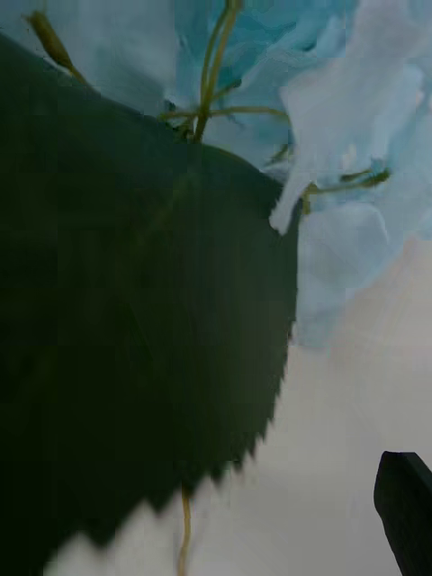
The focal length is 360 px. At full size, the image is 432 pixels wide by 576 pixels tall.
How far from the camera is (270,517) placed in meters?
0.20

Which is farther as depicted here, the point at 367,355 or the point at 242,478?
the point at 242,478

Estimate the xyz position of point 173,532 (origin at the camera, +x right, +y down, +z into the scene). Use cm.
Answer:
(-2.3, 14.4, 20.8)

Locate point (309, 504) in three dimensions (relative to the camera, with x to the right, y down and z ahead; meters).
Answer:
(0.054, 0.118, 0.192)

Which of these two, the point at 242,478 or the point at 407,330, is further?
the point at 242,478

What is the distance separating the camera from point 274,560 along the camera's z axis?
8.08 inches

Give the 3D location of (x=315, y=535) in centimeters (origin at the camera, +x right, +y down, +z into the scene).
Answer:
(5.9, 13.9, 19.7)

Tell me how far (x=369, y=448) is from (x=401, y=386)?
0.04m

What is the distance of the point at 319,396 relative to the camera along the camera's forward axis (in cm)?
17.5

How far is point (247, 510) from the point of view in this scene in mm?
198

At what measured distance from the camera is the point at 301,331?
0.17m

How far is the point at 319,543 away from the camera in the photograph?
199mm

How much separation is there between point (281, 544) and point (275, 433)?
0.07 m

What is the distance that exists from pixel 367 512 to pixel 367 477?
23 millimetres

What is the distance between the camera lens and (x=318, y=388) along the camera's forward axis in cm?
17.3

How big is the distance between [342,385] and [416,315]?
1.86 inches

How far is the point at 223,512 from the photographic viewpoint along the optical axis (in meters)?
0.20

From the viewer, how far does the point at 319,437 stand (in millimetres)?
181

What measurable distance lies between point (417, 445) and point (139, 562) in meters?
0.18

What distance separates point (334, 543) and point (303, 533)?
18 millimetres

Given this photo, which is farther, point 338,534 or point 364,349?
point 338,534
